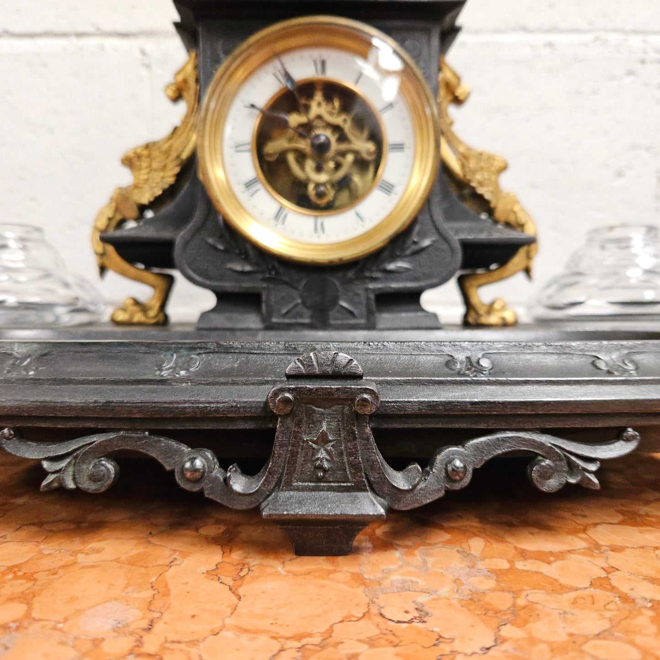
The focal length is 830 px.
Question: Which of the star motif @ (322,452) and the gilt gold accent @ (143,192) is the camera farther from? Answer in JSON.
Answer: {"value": "gilt gold accent"}

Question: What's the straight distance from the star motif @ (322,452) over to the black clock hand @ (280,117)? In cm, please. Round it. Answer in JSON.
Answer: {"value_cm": 14}

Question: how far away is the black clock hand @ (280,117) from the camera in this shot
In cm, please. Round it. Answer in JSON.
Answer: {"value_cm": 34}

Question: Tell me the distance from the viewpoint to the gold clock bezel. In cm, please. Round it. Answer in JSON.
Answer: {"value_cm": 33}

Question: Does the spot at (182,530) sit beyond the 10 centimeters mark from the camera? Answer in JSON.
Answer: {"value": true}

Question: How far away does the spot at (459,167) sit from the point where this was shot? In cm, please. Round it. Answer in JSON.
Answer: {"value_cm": 36}

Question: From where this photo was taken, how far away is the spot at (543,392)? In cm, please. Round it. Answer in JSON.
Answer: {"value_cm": 31}

